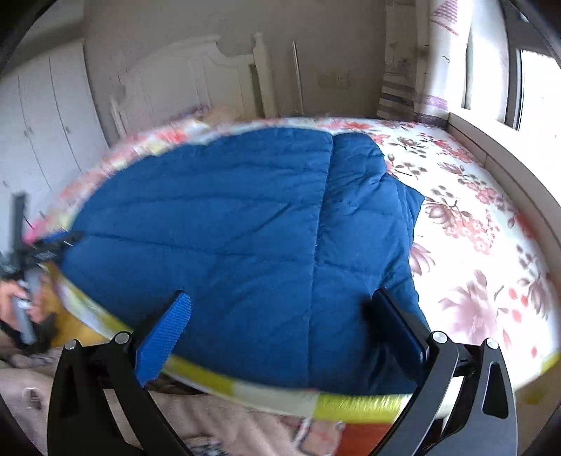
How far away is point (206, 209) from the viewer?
17.6cm

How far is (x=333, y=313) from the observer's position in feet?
0.351

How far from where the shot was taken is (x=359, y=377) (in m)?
0.085

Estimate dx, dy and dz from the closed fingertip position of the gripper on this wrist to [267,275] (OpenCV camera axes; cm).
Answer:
(-1.0, -1.1, -0.4)

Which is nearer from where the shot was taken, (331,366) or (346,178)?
(331,366)

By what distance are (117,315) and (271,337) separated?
0.359 feet

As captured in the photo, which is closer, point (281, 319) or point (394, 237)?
point (281, 319)

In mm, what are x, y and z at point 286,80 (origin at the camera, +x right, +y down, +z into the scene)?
(27, -909, 1063)

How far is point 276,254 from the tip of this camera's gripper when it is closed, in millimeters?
24

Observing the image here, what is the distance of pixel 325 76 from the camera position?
3.277 ft

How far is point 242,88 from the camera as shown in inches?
44.52

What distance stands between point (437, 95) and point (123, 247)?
2.327 feet

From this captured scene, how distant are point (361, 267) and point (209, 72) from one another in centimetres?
151.7

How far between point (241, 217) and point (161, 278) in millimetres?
75

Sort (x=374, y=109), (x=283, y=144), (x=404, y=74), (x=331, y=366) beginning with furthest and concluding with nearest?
(x=374, y=109) > (x=404, y=74) > (x=283, y=144) > (x=331, y=366)

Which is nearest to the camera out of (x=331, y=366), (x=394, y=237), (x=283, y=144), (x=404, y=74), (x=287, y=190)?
(x=331, y=366)

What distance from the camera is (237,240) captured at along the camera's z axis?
14.8cm

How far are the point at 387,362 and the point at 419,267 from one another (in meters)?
0.113

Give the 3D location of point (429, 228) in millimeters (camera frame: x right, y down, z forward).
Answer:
(161, -4, 198)

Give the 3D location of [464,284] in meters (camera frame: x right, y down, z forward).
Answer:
(0.169, 0.048, 0.143)

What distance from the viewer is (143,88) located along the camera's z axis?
1172 millimetres

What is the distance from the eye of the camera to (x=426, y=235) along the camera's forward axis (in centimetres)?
19.3

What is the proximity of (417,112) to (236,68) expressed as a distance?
111.3 centimetres

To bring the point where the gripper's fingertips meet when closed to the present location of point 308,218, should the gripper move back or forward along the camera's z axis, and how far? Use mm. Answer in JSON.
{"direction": "forward", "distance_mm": 24}

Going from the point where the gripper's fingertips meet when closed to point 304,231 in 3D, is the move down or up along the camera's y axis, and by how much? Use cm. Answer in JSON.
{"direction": "up", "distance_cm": 3.7}

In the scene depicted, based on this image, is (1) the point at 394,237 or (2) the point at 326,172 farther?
(2) the point at 326,172

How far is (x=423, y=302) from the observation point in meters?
0.144
